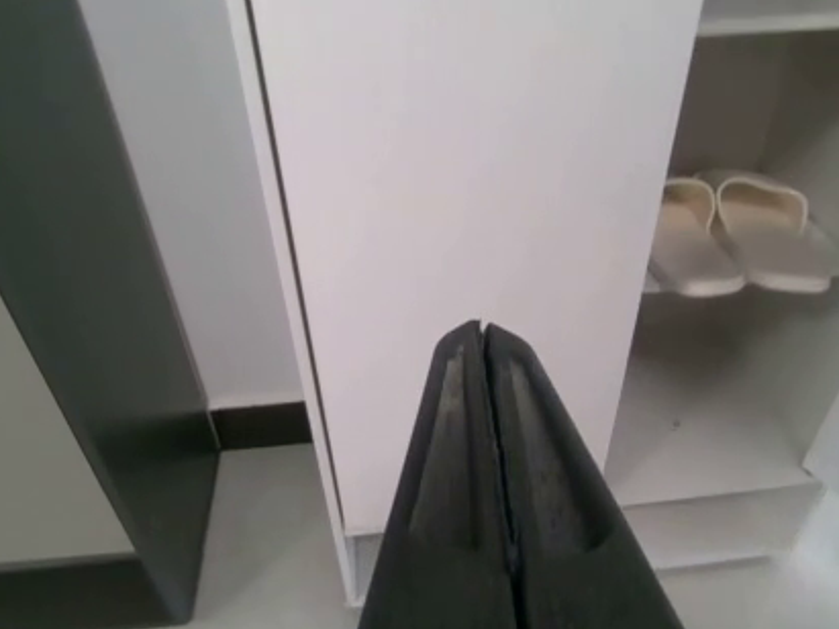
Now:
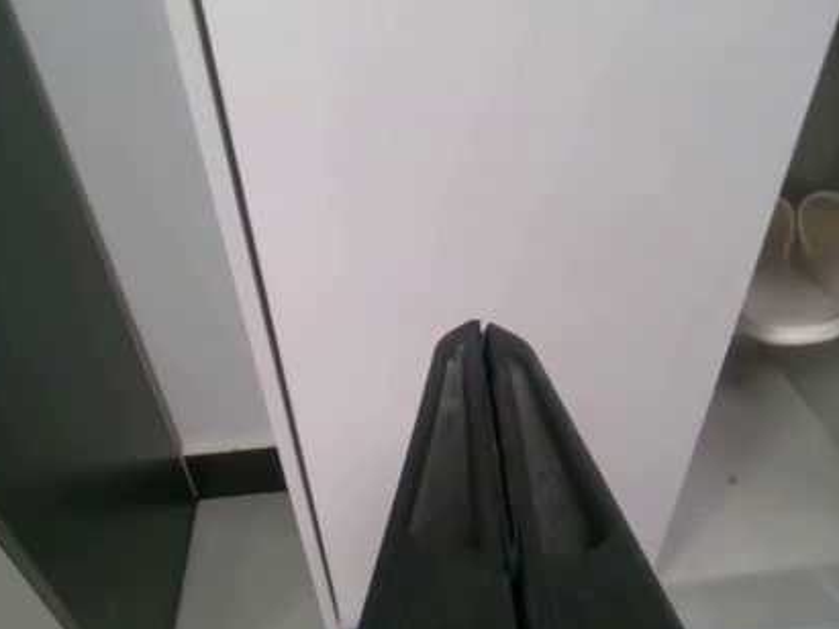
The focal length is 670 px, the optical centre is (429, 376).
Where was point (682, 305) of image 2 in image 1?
[601, 259]
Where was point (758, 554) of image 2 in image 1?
[693, 482]
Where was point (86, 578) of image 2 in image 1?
[138, 493]
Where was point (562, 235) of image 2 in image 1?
[506, 204]
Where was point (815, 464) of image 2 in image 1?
[747, 411]
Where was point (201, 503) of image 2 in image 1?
[223, 454]
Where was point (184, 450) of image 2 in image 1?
[210, 405]
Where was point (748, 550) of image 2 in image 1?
[684, 478]
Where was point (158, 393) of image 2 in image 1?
[189, 354]
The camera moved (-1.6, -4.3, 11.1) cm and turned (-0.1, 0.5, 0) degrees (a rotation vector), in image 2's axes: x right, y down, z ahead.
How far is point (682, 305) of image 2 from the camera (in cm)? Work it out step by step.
Same point in image 1: (601, 259)
Lens distortion: small
Corrected for the turn = (601, 259) rotated by (0.1, -0.5, 0) degrees = (595, 258)
Shift in x = 595 − 682 = -87 px
Pixels from centre = 595 − 429 = 166 px
Depth = (focal length × move right − pixels from centre × move ahead) / shift = (670 × (-1.6) − 166 × 11.1) / (-87) = (-1072 − 1842.6) / (-87) = -2914.6 / (-87) = 33.5 cm
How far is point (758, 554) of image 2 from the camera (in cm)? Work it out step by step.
Same point in image 1: (693, 482)
Lens distortion: small
Corrected for the turn = (693, 482) rotated by (0.1, -0.5, 0) degrees = (686, 480)
Shift in y = 480 − 554 = -74 px
Pixels from centre = 480 − 376 = 104 px
Depth = (focal length × move down − pixels from centre × move ahead) / shift = (670 × (-4.3) − 104 × 11.1) / (-74) = (-2881 − 1154.4) / (-74) = -4035.4 / (-74) = 54.5 cm
